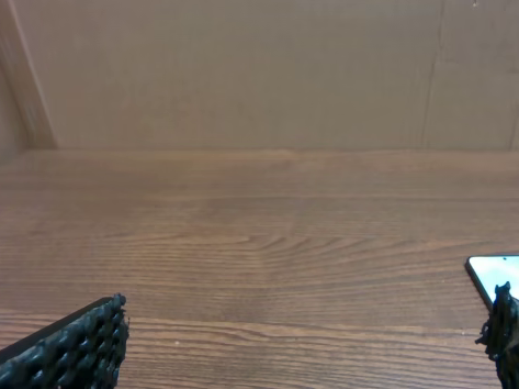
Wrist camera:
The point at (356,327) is 0.0 cm above the table.
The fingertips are 17.2 cm off the table.
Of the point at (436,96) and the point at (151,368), the point at (436,96) is higher.
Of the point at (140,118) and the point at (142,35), the point at (140,118) is lower.
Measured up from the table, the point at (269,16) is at 21.2 cm.
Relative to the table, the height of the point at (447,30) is 18.6 cm.
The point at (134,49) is 17.2 cm above the table.
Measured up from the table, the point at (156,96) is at 9.6 cm.
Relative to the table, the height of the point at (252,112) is 6.5 cm.
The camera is 24.8 cm above the table.
